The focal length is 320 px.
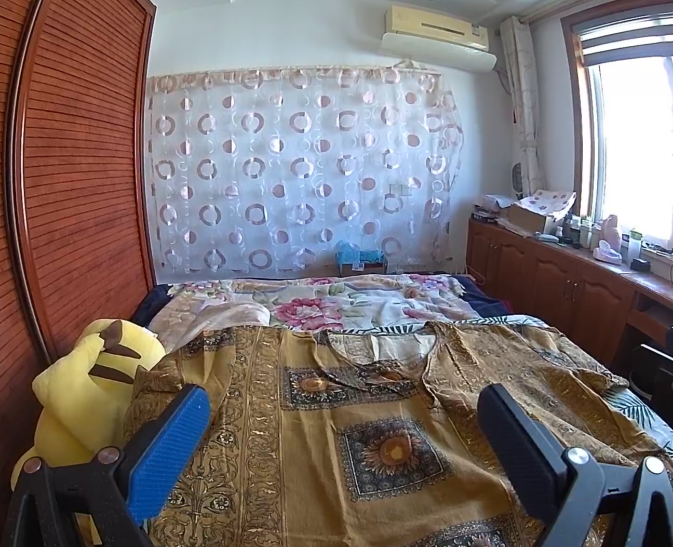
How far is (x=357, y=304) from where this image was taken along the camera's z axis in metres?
1.286

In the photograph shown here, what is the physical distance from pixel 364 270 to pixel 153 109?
189.0 cm

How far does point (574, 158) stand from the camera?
159.3 centimetres

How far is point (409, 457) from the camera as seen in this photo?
269mm

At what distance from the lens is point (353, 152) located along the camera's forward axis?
6.793 feet

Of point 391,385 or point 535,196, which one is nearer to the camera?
point 391,385

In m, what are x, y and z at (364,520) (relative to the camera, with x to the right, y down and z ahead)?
(0.022, 0.203, 0.207)

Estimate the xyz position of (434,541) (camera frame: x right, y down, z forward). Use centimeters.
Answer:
(7.7, 20.8, 17.7)

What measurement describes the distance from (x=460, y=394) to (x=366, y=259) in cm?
181.0

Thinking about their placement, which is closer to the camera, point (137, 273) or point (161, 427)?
point (161, 427)

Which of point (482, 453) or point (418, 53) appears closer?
point (482, 453)

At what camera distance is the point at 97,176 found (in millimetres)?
779

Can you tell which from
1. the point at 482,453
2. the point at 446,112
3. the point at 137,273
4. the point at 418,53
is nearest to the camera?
the point at 482,453

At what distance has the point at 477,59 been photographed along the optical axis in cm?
177.3

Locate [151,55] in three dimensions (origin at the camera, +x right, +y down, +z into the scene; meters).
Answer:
(-1.345, -1.624, 1.640)

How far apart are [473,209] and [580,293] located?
3.945 feet

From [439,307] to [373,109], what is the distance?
146.9 centimetres

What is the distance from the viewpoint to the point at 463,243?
2.383m

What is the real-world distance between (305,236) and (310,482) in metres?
2.001

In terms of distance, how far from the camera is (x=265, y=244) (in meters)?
2.157

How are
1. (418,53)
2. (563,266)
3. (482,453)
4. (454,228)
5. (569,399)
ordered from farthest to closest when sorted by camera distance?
(454,228) → (418,53) → (563,266) → (569,399) → (482,453)

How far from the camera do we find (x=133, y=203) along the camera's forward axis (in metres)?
1.051

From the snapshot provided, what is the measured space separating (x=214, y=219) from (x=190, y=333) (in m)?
1.771
